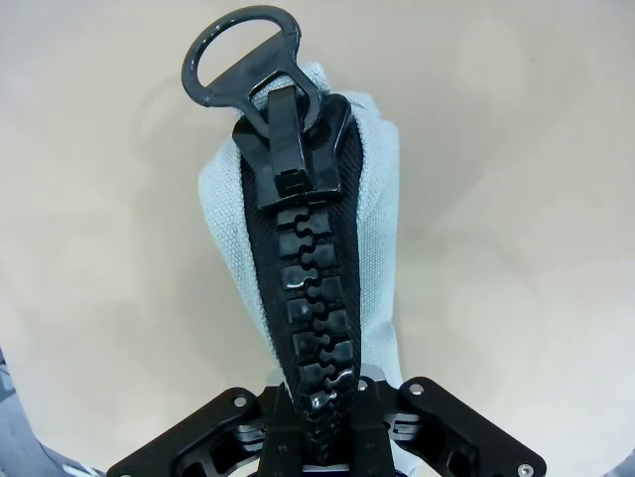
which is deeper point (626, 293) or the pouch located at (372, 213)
point (626, 293)
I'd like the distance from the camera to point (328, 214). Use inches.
roughly 3.4 inches
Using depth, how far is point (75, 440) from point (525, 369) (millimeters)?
roughly 356 millimeters
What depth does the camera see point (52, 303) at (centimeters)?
roughly 19.6 centimeters
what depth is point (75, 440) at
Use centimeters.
roughly 23.0 centimeters
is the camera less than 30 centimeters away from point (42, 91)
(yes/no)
yes
